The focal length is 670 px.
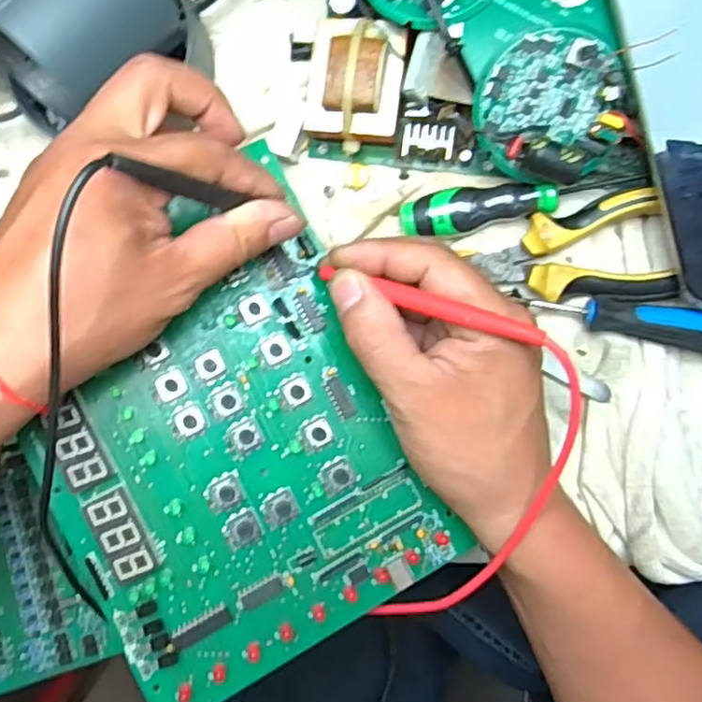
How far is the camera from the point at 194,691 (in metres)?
0.295

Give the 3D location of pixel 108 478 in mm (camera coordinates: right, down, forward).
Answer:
(-107, 55, 292)

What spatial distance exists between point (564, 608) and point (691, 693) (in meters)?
0.069

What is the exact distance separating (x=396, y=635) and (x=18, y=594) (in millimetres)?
251

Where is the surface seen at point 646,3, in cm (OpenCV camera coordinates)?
(12.9, -15.4, 29.0)

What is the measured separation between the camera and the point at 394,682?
1.575 feet

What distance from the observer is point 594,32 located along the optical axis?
301 millimetres

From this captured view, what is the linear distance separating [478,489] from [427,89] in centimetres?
19.1

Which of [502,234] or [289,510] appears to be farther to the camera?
[502,234]

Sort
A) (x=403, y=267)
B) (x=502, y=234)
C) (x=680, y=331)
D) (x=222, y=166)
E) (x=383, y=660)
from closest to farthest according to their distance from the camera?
(x=222, y=166), (x=403, y=267), (x=680, y=331), (x=502, y=234), (x=383, y=660)

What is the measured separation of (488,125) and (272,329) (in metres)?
0.142

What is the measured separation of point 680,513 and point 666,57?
208mm

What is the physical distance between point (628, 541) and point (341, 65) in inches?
10.77

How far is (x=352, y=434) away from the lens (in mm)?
316

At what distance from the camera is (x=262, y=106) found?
37.0cm

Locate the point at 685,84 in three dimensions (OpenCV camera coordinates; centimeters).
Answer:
(14.6, -11.8, 29.2)

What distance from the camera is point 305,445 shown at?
1.014ft

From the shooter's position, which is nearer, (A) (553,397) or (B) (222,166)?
(B) (222,166)

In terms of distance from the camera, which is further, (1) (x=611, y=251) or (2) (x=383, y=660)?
(2) (x=383, y=660)

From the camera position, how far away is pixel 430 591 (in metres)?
0.319

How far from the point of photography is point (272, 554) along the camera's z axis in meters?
0.306

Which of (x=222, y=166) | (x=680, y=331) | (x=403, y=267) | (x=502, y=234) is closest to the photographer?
(x=222, y=166)

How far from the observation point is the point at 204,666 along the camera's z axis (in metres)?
0.297
